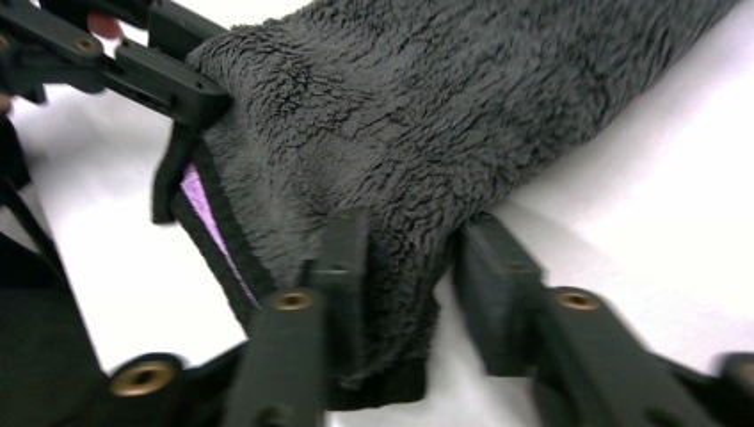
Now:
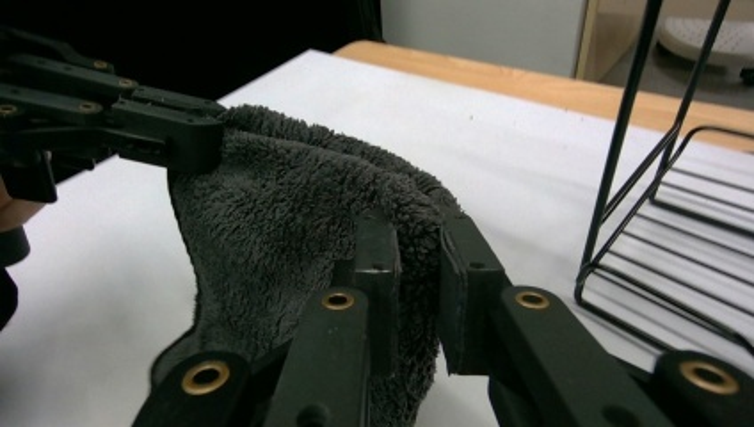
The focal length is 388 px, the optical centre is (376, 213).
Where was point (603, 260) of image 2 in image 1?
out of view
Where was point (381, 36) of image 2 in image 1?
out of view
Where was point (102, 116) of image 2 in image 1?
moved
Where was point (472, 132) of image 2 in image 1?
out of view
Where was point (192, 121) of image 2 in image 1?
moved
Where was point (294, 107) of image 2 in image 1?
out of view
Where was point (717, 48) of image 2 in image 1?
out of view
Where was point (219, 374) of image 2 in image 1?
on the gripper
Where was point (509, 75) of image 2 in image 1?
out of view
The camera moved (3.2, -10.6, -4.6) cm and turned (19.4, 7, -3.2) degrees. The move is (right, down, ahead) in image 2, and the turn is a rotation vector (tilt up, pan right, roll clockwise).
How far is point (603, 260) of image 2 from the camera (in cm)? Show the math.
In image 1: out of view, so can't triangulate
Depth by eye ≈ 24.5 cm
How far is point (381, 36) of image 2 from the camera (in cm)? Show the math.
In image 1: out of view, so can't triangulate
Depth by eye ≈ 189.6 cm
